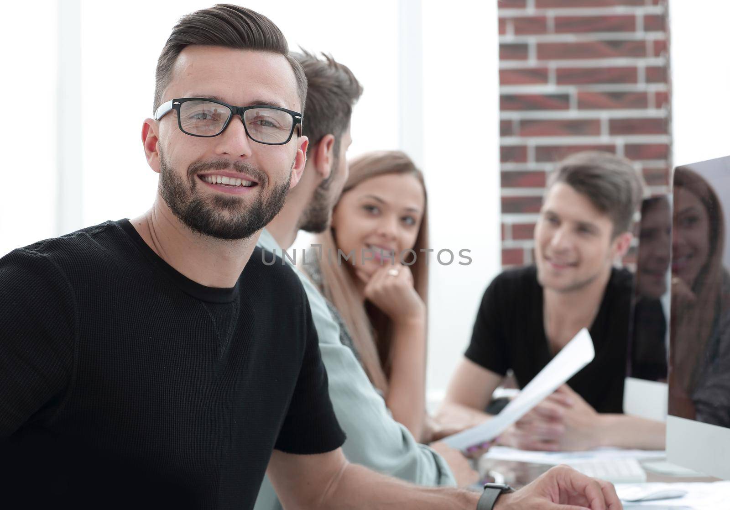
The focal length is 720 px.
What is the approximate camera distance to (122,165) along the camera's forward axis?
275 cm

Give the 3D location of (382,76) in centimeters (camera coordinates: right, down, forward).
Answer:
(7, -72, 290)

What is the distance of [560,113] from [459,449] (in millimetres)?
1591

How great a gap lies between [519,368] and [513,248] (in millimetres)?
671

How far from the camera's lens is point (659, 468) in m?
1.49

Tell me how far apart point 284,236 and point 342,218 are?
1.74 ft

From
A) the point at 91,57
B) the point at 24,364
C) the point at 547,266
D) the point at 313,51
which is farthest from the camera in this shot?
the point at 91,57

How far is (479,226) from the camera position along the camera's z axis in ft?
9.18

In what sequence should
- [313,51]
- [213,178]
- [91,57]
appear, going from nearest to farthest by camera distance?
1. [213,178]
2. [313,51]
3. [91,57]

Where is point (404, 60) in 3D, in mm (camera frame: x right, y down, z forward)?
(162, -786, 2902)

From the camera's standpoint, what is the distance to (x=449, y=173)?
2.85 m

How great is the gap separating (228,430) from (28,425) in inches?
9.4

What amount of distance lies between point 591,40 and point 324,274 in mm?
1582

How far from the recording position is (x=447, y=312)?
285 centimetres

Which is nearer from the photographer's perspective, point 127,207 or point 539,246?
point 539,246

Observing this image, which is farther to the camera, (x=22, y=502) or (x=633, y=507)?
(x=633, y=507)

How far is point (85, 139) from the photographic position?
275 centimetres

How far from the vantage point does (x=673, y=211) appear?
1200mm

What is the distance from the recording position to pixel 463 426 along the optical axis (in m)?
1.97

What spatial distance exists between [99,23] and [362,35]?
1013 mm

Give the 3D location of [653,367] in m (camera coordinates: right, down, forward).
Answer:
(0.70, 0.27, 1.75)

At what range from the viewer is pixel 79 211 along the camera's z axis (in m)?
2.73

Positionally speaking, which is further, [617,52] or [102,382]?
[617,52]
